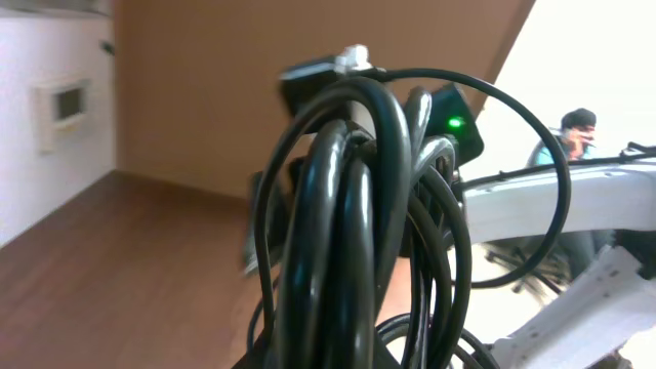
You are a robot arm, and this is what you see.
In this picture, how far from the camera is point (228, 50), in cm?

76.4 centimetres.

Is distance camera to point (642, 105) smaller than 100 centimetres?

No.

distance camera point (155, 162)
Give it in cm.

87.7 centimetres.

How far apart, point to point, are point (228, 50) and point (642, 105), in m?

3.084 metres.

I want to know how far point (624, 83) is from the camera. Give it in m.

2.407 metres.

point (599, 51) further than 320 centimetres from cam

No.

